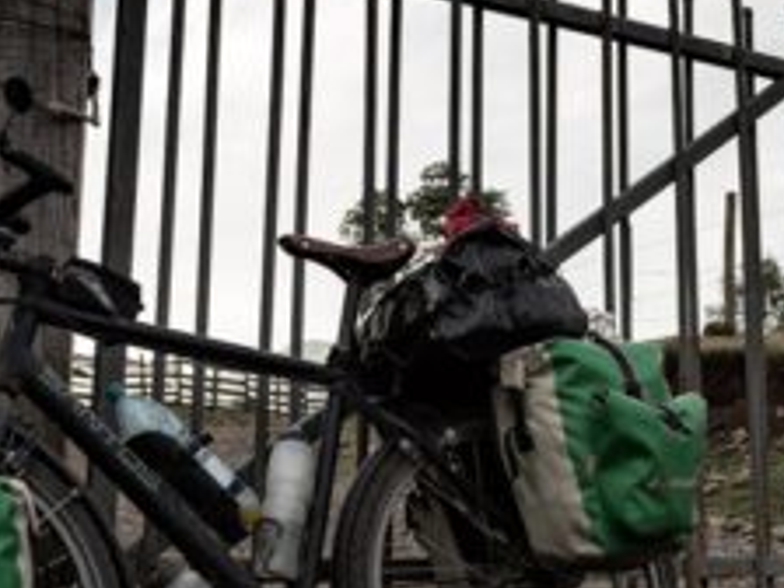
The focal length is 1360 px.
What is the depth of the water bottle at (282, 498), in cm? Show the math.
Endpoints: (295, 434), (273, 579)
Real size: about 33.2 cm
Size in the image = sqrt((295 - 273)^2 + (579 - 434)^2) = 147 px
Distance from the camera = focal length * real size / size in the image = 1360 * 33.2 / 147 = 307.2 cm
